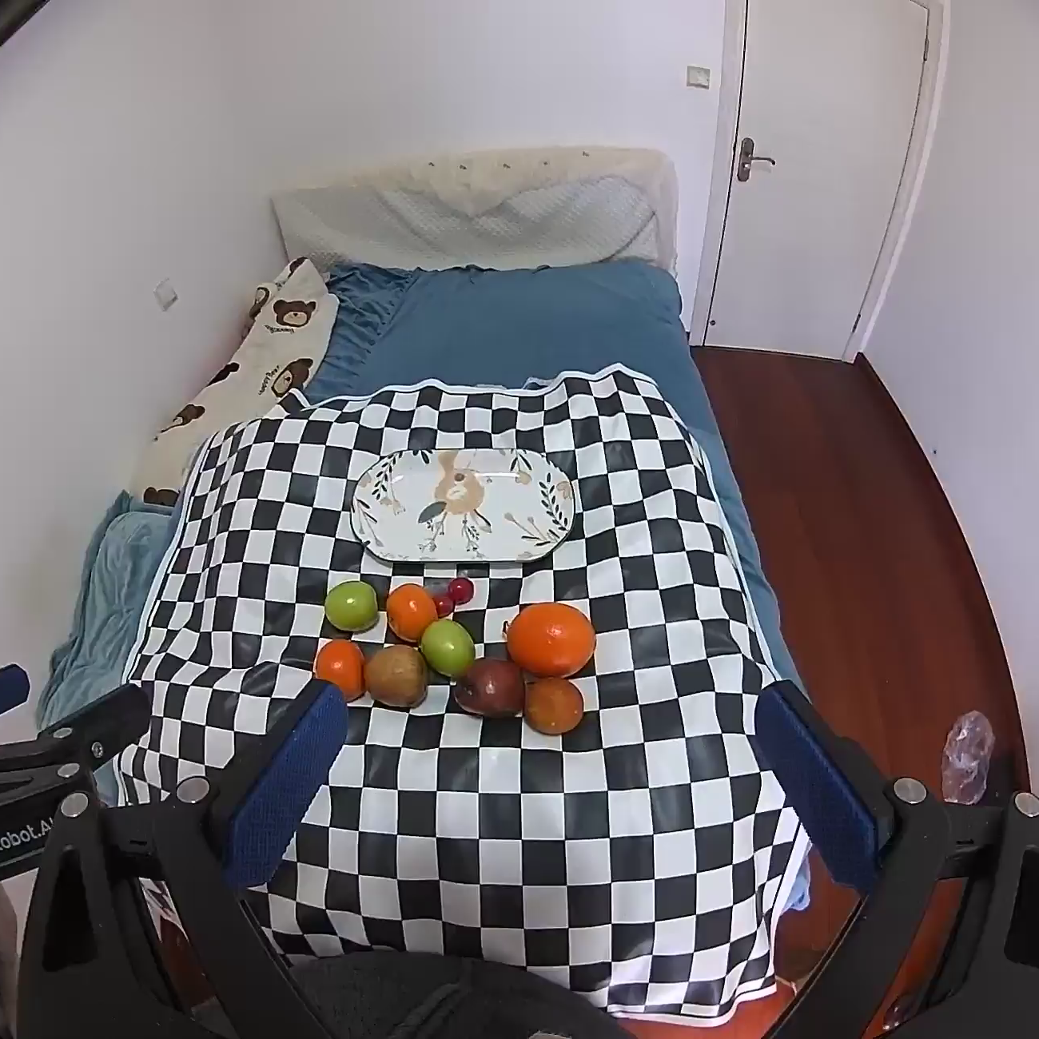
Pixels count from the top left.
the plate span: 274 mm
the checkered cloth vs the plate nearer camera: the checkered cloth
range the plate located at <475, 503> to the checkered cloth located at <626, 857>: 426 mm
